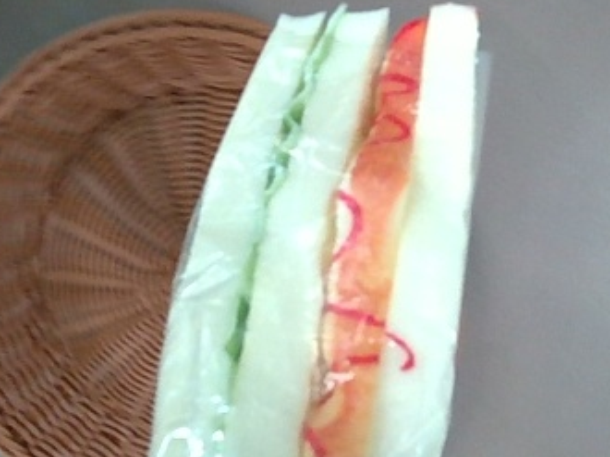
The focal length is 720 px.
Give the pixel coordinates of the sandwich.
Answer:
[329,311]

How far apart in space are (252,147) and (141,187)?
304mm

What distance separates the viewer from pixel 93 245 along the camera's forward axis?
1.483 feet

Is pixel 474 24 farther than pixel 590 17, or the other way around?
pixel 590 17

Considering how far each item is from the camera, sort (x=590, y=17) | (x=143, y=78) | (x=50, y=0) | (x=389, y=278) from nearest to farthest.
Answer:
(x=389, y=278), (x=590, y=17), (x=143, y=78), (x=50, y=0)

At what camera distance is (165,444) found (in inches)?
4.47

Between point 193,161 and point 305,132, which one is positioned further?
point 193,161

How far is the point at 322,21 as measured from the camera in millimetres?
171

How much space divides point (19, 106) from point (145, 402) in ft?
0.615

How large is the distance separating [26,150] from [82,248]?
0.066 metres

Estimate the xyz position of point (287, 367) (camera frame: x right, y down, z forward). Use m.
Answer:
(-0.003, 0.022, 0.115)

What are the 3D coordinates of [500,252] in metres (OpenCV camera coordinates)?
(0.112, 0.014, 0.400)

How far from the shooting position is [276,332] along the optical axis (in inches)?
4.66

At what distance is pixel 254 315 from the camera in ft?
0.398

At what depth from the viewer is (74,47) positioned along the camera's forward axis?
1.295ft

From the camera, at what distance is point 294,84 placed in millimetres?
157

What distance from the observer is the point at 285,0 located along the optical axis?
41.5cm

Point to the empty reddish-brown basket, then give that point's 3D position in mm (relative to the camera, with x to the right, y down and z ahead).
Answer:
[54,278], at (-152, 31, 460)

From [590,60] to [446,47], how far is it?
0.257 m
